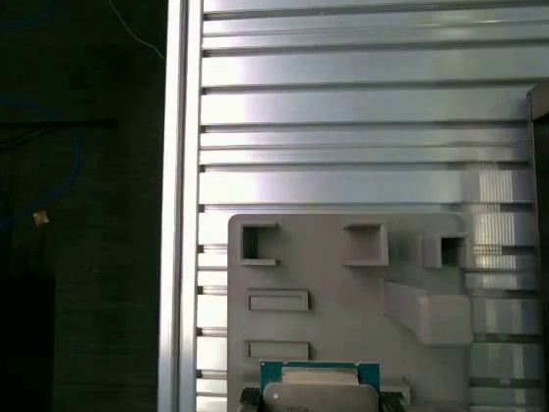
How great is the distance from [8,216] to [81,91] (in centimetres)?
48.8

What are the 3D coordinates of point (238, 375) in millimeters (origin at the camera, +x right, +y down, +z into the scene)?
(-36, 167, 376)

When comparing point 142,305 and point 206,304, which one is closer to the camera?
point 206,304

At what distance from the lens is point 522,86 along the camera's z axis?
404 millimetres

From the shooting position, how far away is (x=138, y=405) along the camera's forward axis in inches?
45.57

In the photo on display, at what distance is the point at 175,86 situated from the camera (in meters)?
0.421

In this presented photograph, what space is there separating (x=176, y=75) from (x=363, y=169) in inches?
8.81

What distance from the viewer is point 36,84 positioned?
1327 millimetres

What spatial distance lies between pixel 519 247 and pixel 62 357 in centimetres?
129.9

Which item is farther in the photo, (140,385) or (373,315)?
(140,385)

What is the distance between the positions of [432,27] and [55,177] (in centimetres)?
124.4

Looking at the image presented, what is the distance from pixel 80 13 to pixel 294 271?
4.649 feet

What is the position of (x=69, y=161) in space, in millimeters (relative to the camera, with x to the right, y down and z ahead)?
(-689, -150, 1279)

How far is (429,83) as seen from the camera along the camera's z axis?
0.409m

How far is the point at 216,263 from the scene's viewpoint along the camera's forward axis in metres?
0.398

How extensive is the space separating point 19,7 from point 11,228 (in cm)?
80.0

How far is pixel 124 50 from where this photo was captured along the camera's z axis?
132.9 centimetres

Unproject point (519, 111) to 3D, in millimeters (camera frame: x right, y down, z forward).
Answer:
(247, -94, 401)

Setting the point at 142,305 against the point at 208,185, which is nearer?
the point at 208,185

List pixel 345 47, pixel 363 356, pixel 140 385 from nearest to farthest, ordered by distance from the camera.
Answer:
pixel 363 356, pixel 345 47, pixel 140 385

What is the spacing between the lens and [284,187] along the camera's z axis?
0.404 m

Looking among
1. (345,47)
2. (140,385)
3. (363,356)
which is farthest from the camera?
(140,385)

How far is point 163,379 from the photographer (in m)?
0.390
